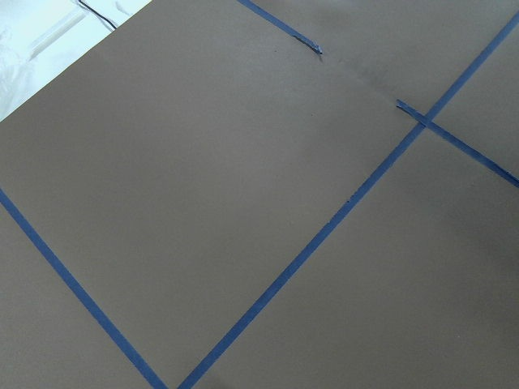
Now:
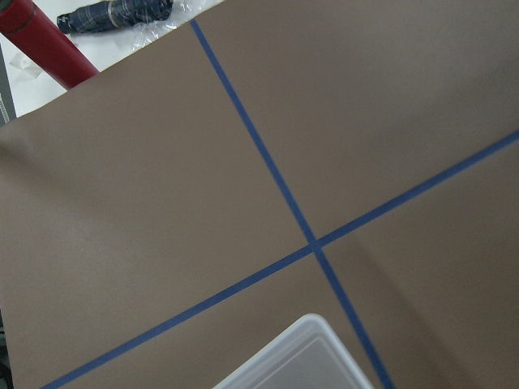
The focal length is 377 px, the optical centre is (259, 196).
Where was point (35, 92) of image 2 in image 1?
out of view
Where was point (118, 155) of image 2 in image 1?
out of view
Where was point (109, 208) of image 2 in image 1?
out of view
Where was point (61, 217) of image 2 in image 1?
out of view
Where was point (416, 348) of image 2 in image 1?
out of view
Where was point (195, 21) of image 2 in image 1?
out of view
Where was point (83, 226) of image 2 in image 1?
out of view
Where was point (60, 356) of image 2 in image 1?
out of view
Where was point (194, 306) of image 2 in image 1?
out of view
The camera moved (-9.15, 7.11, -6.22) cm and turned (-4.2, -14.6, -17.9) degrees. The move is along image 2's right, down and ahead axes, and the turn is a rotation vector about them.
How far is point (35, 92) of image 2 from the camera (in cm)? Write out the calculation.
Same point in image 1: out of view, so can't triangulate
Depth ≈ 75.0 cm
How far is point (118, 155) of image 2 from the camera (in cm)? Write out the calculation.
Same point in image 1: out of view, so can't triangulate
Depth ≈ 54.9 cm
